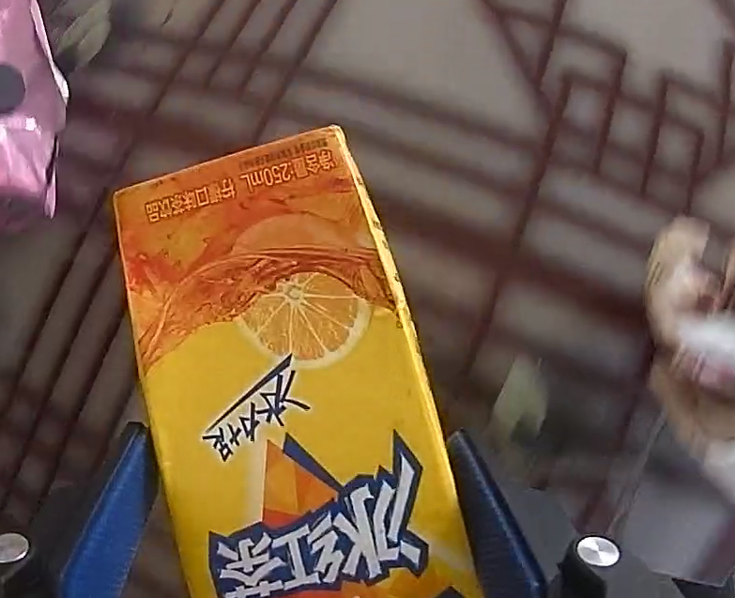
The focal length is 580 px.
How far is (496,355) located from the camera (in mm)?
157

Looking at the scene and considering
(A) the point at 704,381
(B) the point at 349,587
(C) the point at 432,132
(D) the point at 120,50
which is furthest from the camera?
(D) the point at 120,50

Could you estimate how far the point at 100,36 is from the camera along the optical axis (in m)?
0.199

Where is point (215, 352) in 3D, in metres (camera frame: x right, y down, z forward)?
(-0.030, 0.011, 0.112)

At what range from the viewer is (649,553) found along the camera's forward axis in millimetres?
139

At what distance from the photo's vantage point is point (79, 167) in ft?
0.607

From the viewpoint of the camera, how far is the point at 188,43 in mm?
192

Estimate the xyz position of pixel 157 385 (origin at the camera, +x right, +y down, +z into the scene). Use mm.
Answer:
(-42, 18, 110)

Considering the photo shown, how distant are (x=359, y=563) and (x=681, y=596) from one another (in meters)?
0.058

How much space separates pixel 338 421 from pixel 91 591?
0.054 meters

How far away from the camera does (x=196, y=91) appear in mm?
186

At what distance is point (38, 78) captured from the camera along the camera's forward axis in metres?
0.164

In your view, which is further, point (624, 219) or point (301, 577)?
point (624, 219)

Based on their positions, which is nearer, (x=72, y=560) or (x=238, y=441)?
(x=72, y=560)

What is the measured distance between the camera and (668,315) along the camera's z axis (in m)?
0.118

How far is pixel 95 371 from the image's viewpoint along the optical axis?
167 millimetres

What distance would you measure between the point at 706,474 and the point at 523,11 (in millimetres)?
161

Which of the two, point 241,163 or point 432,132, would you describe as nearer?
point 241,163

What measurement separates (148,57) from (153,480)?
15.9 cm

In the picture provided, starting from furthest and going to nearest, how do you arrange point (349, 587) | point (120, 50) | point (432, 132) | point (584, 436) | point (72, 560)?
point (120, 50), point (432, 132), point (584, 436), point (349, 587), point (72, 560)

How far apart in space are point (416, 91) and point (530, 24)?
5.1 centimetres

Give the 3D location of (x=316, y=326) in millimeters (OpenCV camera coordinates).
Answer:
(-10, 5, 112)

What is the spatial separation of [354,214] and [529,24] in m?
0.116
